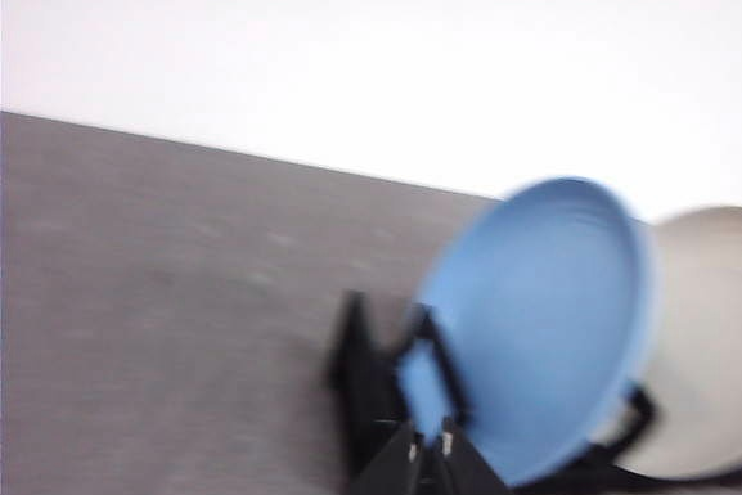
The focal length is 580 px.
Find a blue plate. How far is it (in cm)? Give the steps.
Position in the image: (547, 324)
Opposite edges: (467, 394), (643, 226)
Apparent size = √((643 − 467)² + (394 − 226)²) = 243 px
Physical size ≈ 16.1 cm
Distance from the camera = focal length × physical size / apparent size = 580 × 16.1 / 243 = 38.4 cm
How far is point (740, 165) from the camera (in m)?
0.865
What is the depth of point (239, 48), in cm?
64.2
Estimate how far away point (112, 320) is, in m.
0.414
